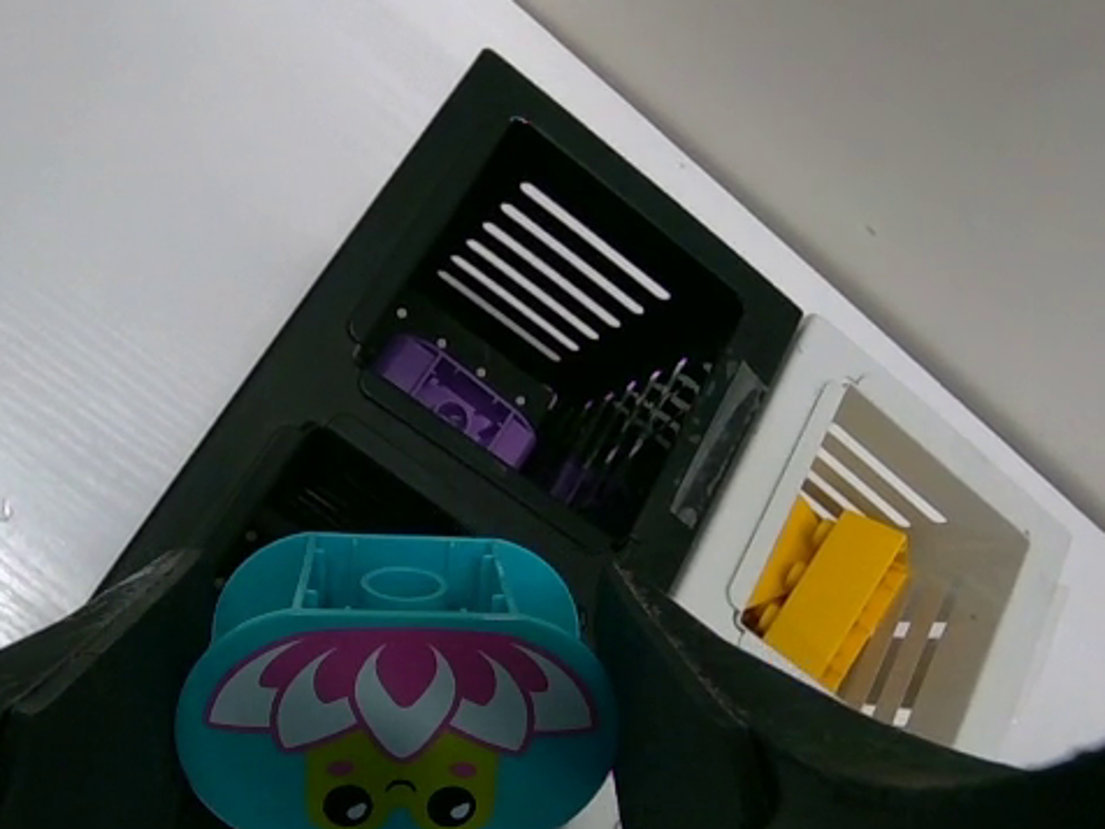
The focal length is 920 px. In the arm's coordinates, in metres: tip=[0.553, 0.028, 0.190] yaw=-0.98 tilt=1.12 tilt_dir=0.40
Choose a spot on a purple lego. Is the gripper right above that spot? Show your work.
Purple lego: at (409, 363)
Spot straight below the gripper: (401, 583)
Error right in the picture ≈ 0.043 m
Error up in the picture ≈ 0.083 m
Picture right, in the arm's axes = (cos(yaw), sin(yaw)) = (cos(-0.98), sin(-0.98)) = (0.557, -0.830)
Picture up, in the arm's axes = (-sin(yaw), cos(yaw)) = (0.830, 0.557)
Move = error right × picture right + error up × picture up = 0.043 × (0.557, -0.830) + 0.083 × (0.830, 0.557) = (0.093, 0.011) m
Goal = tip + move = (0.553, 0.028) + (0.093, 0.011) = (0.646, 0.039) m
Distance to move = √(0.093² + 0.011²) = 0.094 m
Lined up (within 0.02 m)? 0.094 ≥ 0.02, so no
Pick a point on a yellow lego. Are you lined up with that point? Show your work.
Yellow lego: at (834, 577)
Spot straight below the gripper: (401, 583)
Error right in the picture ≈ 0.156 m
Error up in the picture ≈ 0.013 m
Picture right, in the arm's axes = (cos(yaw), sin(yaw)) = (cos(-0.98), sin(-0.98)) = (0.557, -0.830)
Picture up, in the arm's axes = (-sin(yaw), cos(yaw)) = (0.830, 0.557)
Move = error right × picture right + error up × picture up = 0.156 × (0.557, -0.830) + 0.013 × (0.830, 0.557) = (0.098, -0.122) m
Goal = tip + move = (0.553, 0.028) + (0.098, -0.122) = (0.651, -0.094) m
Distance to move = √(0.098² + (-0.122)²) = 0.156 m
Lined up (within 0.02 m)? 0.156 ≥ 0.02, so no
